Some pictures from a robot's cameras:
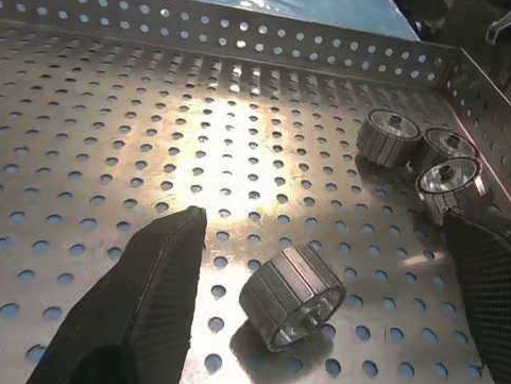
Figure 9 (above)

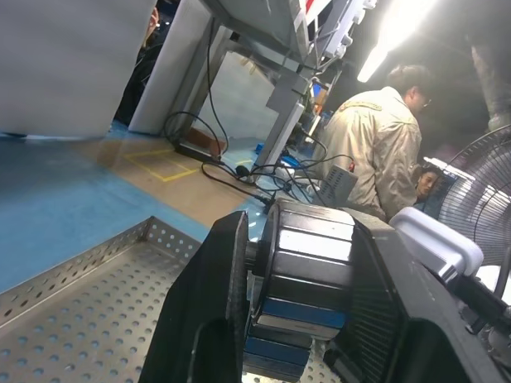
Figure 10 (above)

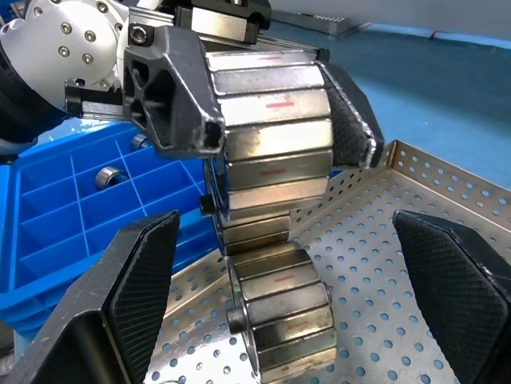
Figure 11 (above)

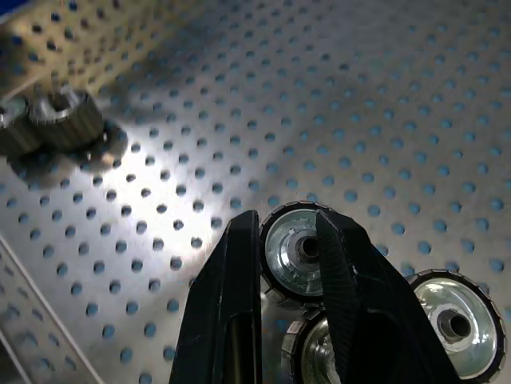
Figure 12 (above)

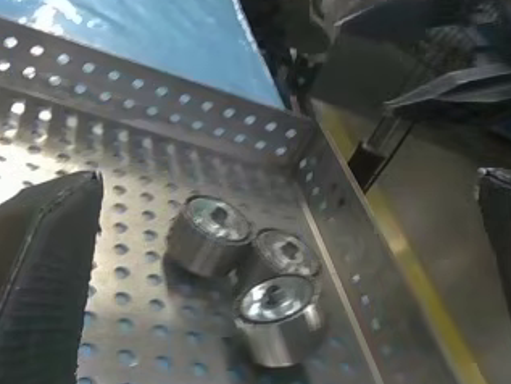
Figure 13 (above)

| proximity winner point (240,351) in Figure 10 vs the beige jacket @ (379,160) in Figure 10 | point (240,351) in Figure 10 |
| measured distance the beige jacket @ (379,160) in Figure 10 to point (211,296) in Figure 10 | 147.9 cm |
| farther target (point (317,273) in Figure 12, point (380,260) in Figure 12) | point (317,273) in Figure 12 |
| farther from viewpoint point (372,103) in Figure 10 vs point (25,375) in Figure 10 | point (372,103) in Figure 10 |
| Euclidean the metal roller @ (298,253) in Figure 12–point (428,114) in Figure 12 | 14.4 cm |
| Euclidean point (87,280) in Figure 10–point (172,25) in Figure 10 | 73.3 cm |
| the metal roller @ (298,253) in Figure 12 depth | 11.2 cm |
